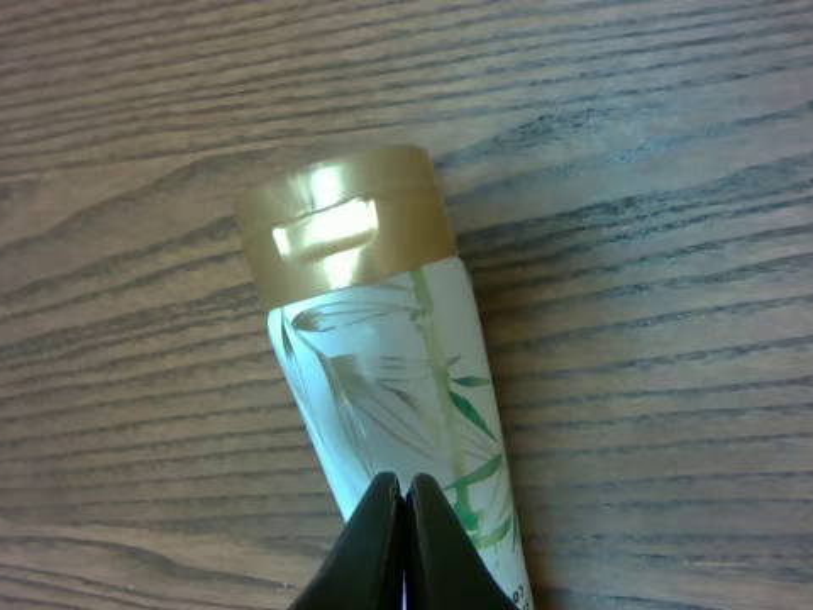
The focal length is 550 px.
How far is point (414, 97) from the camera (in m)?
0.149
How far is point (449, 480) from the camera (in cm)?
11.9
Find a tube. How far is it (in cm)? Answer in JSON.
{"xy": [363, 282], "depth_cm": 10.8}
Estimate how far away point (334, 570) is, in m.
0.062
